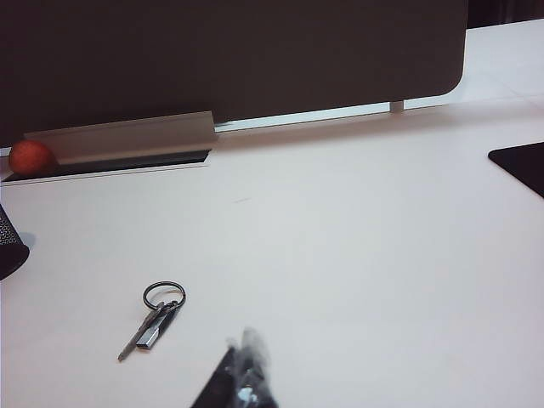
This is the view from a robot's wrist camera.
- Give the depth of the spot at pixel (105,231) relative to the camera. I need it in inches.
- Around 18.7 inches.
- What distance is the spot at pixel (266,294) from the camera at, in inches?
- About 13.2 inches.
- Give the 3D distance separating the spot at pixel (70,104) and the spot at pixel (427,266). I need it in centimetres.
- Straight line: 68.5 centimetres.
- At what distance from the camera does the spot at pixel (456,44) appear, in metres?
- 0.612 metres.
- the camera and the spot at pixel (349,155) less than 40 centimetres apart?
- Nope.
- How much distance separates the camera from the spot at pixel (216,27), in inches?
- Roughly 24.5 inches from the viewpoint.
